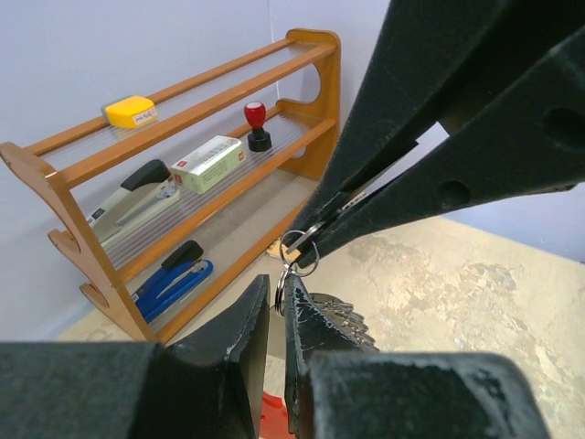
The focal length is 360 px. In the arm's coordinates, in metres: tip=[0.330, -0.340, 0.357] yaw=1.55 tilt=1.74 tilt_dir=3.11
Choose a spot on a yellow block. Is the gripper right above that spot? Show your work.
Yellow block: at (132, 112)
Spot straight below the gripper: below the image
Offset right in the image ≈ -0.170 m
Offset up in the image ≈ 0.275 m
Image right, in the arm's axes = (cos(yaw), sin(yaw)) = (cos(1.55), sin(1.55)) = (0.021, 1.000)
Image up, in the arm's axes = (-sin(yaw), cos(yaw)) = (-1.000, 0.021)
Move = offset right × image right + offset up × image up = -0.170 × (0.021, 1.000) + 0.275 × (-1.000, 0.021) = (-0.279, -0.164) m
New position = tip + move = (0.330, -0.340) + (-0.279, -0.164) = (0.051, -0.504) m
Distance to move = √((-0.279)² + (-0.164)²) = 0.324 m
Lined up (within 0.02 m)? 0.324 ≥ 0.02, so no
